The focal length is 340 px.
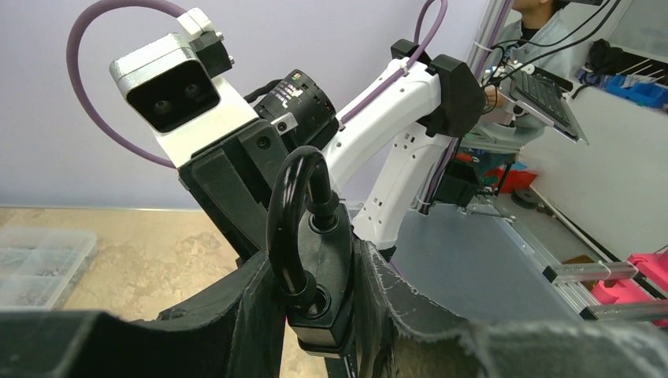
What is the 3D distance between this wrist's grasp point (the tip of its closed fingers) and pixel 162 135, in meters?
0.12

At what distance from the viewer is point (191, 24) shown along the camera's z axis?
19.1 centimetres

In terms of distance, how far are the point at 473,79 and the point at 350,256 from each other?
0.34 metres

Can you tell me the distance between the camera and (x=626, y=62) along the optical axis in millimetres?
2293

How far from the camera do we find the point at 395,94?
0.37m

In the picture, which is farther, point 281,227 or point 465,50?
point 465,50

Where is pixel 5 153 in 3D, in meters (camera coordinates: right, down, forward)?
(-0.633, -0.071, 0.639)

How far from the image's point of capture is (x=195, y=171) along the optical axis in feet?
0.61

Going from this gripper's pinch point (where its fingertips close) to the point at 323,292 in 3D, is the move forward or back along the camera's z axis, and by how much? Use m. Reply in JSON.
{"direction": "back", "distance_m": 0.026}

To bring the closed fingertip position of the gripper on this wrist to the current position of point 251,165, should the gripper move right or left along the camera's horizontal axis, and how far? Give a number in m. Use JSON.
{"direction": "left", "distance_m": 0.044}

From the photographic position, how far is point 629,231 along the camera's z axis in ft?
7.12

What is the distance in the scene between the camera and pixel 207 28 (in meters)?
0.19

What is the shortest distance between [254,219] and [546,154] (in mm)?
3071

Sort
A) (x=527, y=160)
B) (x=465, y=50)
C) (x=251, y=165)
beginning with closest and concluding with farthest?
(x=251, y=165) → (x=465, y=50) → (x=527, y=160)

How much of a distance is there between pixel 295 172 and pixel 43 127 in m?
0.76

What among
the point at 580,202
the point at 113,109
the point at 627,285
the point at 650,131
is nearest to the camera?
the point at 113,109

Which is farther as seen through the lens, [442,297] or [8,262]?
[442,297]

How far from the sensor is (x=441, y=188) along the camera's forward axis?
2.990 ft

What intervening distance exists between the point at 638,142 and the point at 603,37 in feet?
2.93

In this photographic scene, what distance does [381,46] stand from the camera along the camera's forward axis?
666 mm

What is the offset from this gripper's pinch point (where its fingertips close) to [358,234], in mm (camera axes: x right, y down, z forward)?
(38, 44, 384)

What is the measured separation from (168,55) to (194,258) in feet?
1.73

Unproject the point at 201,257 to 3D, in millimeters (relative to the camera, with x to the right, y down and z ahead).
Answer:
(-256, 126, 633)

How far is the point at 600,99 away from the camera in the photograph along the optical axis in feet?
7.74

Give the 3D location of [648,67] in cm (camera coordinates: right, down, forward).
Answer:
(201.9, -80.1, 219.1)

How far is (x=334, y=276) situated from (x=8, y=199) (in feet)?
2.88

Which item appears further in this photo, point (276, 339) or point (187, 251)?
point (187, 251)
